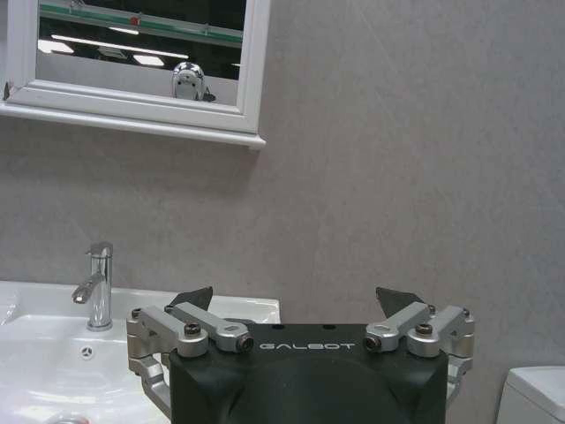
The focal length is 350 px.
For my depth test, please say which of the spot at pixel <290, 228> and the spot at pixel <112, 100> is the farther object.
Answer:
The spot at pixel <290, 228> is more distant.
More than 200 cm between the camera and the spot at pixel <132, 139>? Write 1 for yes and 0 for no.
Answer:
0
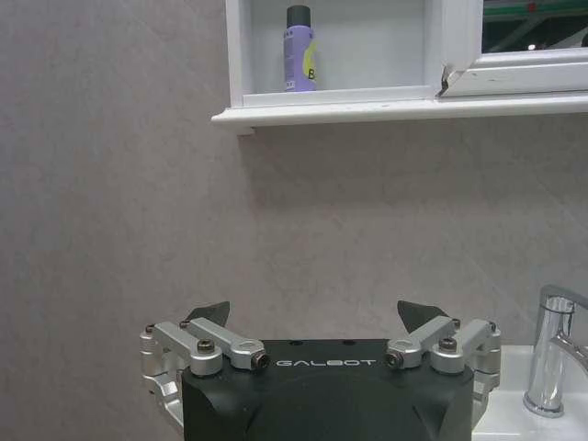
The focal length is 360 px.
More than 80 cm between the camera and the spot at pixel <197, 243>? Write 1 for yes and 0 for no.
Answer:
0
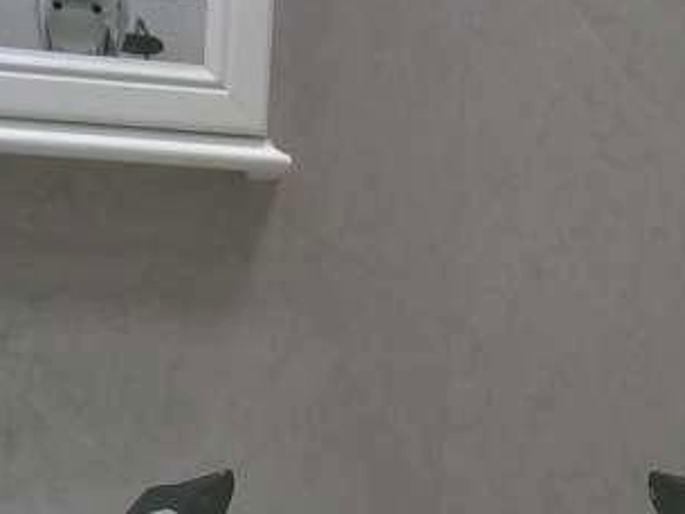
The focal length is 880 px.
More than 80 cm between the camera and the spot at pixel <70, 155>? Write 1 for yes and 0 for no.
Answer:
0
